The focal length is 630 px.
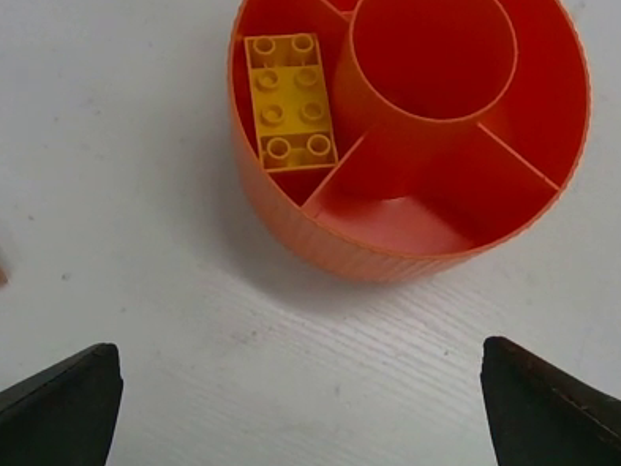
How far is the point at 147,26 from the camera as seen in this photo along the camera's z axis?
13.52 inches

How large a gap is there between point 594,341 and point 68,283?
27.5 cm

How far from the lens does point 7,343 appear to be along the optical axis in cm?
29.6

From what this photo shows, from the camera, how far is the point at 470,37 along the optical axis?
0.245 m

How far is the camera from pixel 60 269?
0.307 m

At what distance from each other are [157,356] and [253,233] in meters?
0.078

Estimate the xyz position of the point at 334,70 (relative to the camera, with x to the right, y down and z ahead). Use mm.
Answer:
(10, -66, 260)

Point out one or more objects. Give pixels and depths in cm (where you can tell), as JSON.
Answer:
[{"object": "orange-yellow brick", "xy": [289, 98], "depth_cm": 25.8}, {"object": "orange bowl", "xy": [414, 255]}]

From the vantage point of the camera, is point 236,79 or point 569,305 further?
point 569,305

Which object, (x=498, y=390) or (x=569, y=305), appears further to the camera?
(x=569, y=305)

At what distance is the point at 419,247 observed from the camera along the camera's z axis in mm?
311

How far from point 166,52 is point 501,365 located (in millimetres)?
271

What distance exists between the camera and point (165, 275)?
1.024ft

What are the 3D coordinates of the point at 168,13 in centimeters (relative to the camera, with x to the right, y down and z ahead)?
(-7.7, -11.8, 34.6)

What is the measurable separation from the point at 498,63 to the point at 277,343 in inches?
6.49

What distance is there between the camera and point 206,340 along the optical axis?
0.307m

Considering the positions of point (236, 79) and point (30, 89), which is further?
point (30, 89)

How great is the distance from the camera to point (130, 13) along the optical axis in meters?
0.344
